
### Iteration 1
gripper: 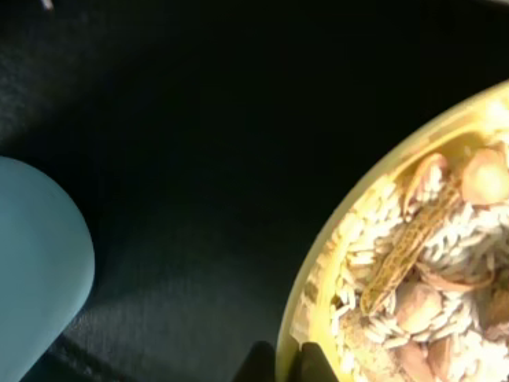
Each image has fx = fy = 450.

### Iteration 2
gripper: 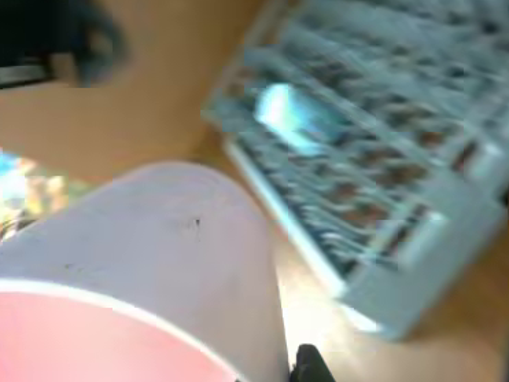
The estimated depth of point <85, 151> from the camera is 93 centimetres.
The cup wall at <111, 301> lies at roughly 6 centimetres from the camera.
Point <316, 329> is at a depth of 51 centimetres.

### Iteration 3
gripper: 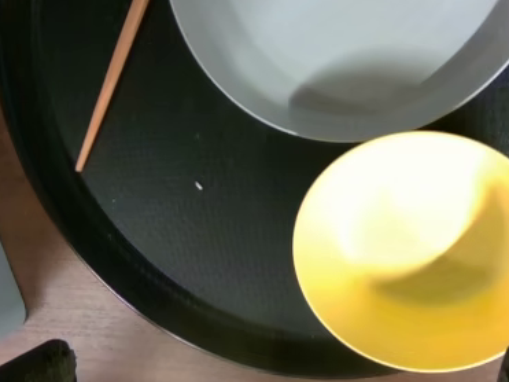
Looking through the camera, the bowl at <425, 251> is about 24 centimetres away.
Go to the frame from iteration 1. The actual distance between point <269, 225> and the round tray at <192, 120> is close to 4 centimetres.
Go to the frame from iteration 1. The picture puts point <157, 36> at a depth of 13 centimetres.
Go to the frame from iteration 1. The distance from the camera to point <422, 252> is 10 centimetres.
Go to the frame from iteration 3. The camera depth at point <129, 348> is 36 centimetres.
